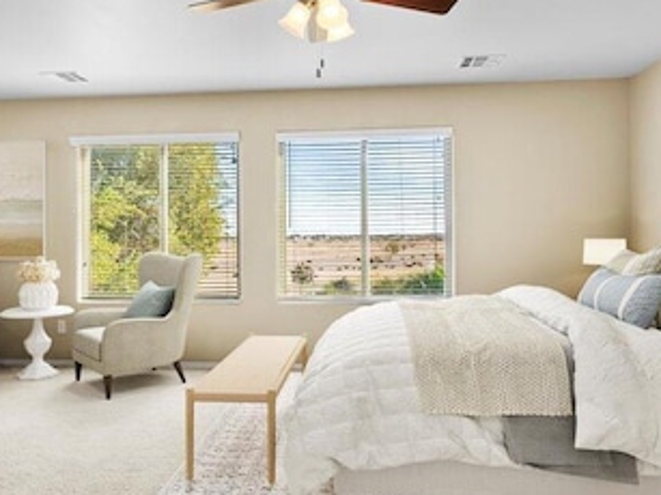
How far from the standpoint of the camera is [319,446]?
2.68 m

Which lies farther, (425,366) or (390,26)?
(390,26)

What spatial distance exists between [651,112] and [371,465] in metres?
3.87

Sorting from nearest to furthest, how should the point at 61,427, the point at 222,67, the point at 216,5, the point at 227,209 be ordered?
the point at 216,5 < the point at 61,427 < the point at 222,67 < the point at 227,209

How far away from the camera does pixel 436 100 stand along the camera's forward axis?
5.53m

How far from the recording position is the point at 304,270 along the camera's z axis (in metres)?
5.79

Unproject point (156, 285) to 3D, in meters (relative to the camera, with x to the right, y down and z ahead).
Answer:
(-1.47, 0.31, 5.27)

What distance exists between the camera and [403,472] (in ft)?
9.18

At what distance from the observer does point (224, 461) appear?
10.9 feet

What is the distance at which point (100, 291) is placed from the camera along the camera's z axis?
5940mm

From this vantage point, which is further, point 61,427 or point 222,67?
point 222,67

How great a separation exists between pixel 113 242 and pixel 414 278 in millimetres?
2846

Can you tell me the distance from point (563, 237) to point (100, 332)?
12.8 feet

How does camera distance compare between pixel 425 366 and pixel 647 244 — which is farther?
pixel 647 244

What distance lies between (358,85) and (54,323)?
351cm

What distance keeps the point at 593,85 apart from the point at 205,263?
12.3 ft

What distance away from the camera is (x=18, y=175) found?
5799 millimetres

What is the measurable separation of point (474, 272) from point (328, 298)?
131 centimetres

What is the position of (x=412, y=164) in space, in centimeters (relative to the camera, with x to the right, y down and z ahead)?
(73, -75, 567)

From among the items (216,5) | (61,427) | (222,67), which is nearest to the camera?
(216,5)

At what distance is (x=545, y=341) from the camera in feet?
9.36

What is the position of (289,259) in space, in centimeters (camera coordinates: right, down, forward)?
(-38, 11, 579)

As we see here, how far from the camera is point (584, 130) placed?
544 cm
